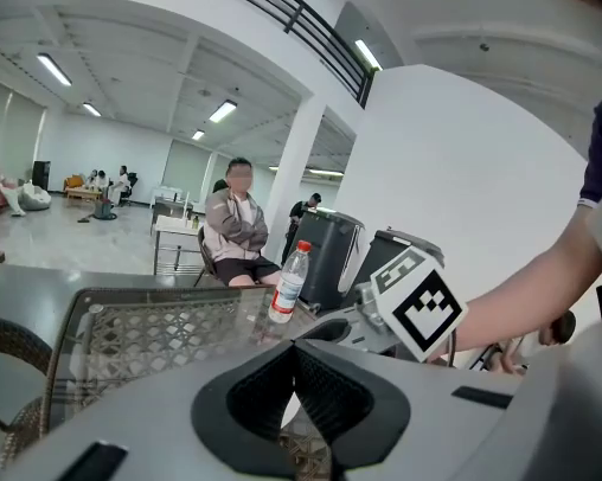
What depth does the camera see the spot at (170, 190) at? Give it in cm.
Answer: approx. 446.6 cm
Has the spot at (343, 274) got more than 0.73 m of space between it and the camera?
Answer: yes
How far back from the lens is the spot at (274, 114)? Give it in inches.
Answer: approx. 109.0 in
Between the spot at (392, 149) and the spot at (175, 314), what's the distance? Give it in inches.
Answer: approx. 98.8 in
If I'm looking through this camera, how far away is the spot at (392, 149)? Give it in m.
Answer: approx. 1.968 m
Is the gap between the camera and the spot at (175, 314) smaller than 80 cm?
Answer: yes
